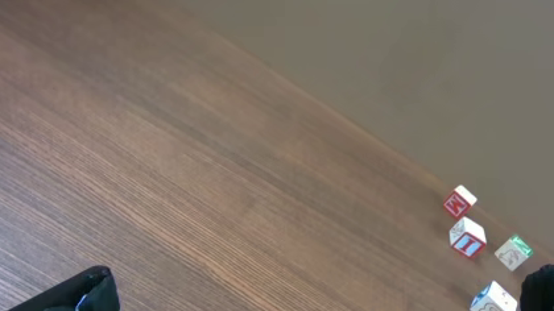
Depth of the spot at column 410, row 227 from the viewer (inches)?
Close to 18.6 inches.
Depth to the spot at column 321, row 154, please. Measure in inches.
Its depth is about 19.9 inches.
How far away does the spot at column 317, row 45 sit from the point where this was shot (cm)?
It's roughly 60.1 centimetres from the lens.
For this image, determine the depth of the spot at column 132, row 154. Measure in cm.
Close to 36.3 centimetres.
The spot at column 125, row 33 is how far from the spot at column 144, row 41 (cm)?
About 2.1 centimetres apart.
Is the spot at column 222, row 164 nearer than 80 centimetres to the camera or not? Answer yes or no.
yes
